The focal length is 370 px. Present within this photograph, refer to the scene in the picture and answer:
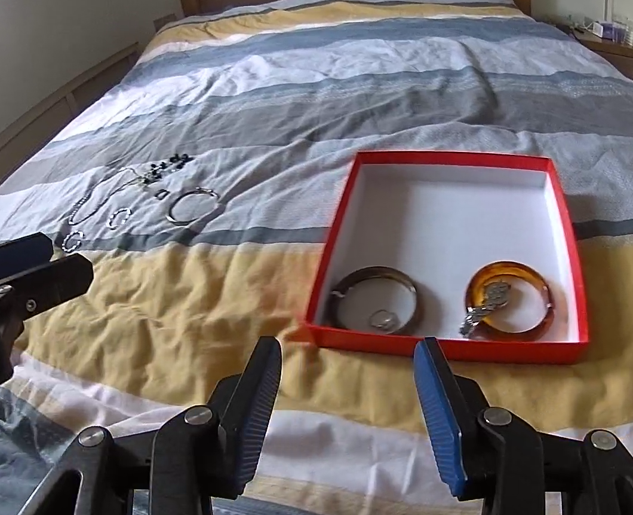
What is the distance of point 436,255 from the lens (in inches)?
12.31

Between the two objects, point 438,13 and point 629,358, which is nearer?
point 629,358

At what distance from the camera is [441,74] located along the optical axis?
1.933 feet

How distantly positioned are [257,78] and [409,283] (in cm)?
68.3

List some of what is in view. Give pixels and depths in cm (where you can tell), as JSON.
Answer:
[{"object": "silver bangle", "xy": [193, 206]}, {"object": "white floor", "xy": [453, 226], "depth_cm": 32.8}, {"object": "amber bangle", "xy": [510, 301]}, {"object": "nightstand", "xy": [611, 50], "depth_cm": 105.2}, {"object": "small silver ring", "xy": [383, 320]}]

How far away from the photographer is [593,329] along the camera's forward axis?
22.0 cm

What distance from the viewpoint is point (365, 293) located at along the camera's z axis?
0.30 m

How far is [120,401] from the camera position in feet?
0.87

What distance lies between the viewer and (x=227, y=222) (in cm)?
40.2

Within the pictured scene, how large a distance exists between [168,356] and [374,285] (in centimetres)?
18.5

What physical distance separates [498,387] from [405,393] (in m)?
0.07

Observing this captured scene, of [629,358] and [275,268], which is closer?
[629,358]

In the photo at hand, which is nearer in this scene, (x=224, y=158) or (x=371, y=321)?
(x=371, y=321)

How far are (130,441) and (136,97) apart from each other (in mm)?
1178

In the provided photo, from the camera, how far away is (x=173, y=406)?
0.25 metres

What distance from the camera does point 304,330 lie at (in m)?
0.28

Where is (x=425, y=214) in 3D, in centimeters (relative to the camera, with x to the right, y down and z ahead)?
(10.6, -4.2, 34.6)

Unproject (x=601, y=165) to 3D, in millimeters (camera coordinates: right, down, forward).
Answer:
(337, -109, 332)
